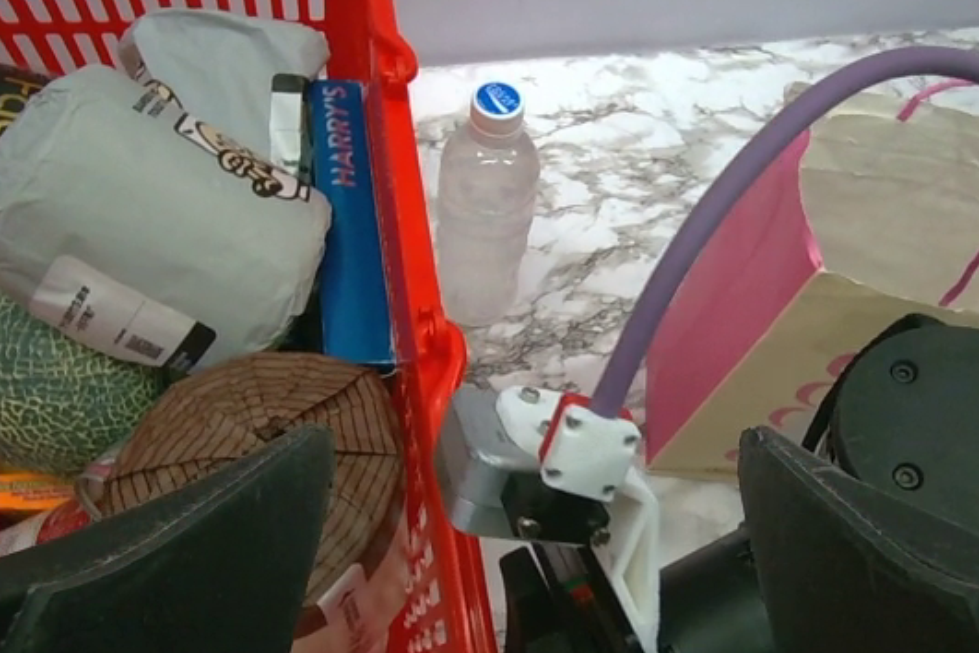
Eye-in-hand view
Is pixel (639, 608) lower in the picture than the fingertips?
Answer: Yes
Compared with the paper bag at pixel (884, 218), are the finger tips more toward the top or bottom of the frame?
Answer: Bottom
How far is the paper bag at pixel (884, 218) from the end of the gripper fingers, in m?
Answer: Roughly 0.376 meters
